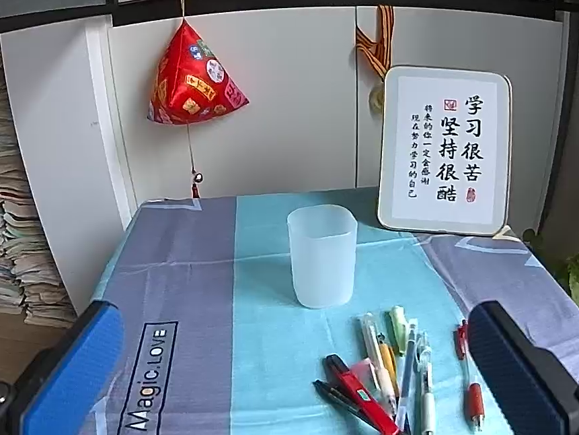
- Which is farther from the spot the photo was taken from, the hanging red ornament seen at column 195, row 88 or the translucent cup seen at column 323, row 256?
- the hanging red ornament
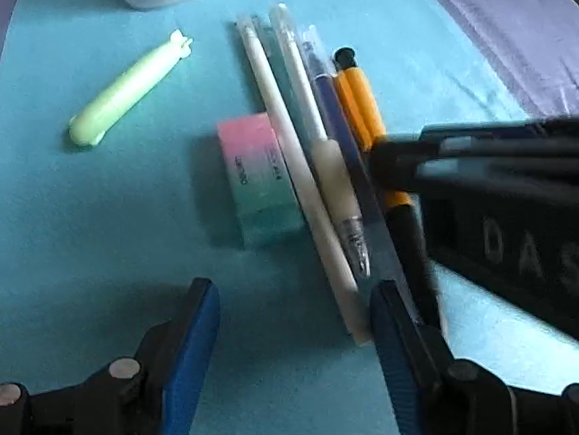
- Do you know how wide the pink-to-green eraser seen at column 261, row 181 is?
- approximately 1.9 cm
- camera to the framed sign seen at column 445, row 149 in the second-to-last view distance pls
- approximately 56.2 cm
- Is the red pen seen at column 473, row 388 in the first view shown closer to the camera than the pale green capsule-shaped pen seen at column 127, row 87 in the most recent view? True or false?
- false
